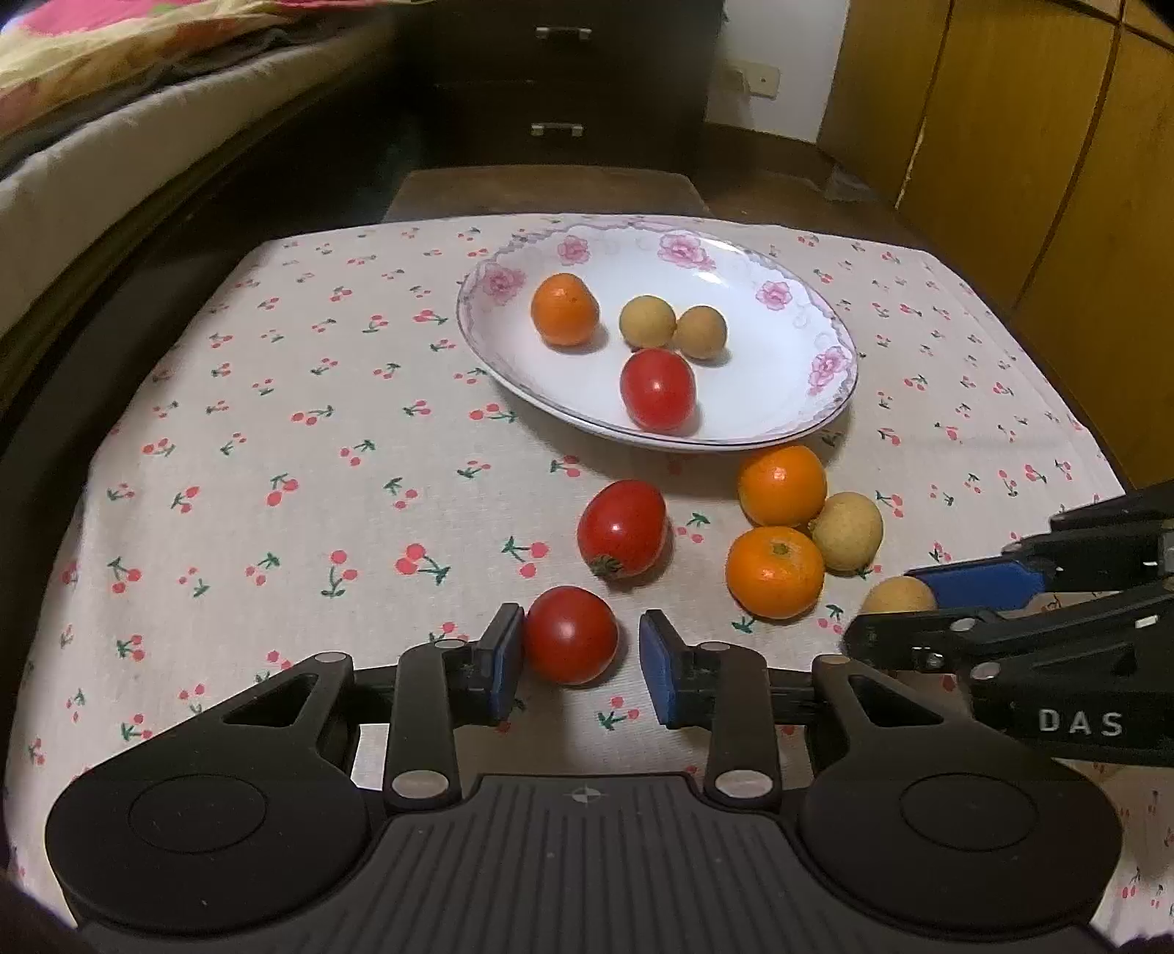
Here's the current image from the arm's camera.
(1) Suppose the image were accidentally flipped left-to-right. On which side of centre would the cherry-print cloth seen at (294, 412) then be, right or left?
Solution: right
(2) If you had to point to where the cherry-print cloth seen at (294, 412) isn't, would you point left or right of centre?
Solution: right
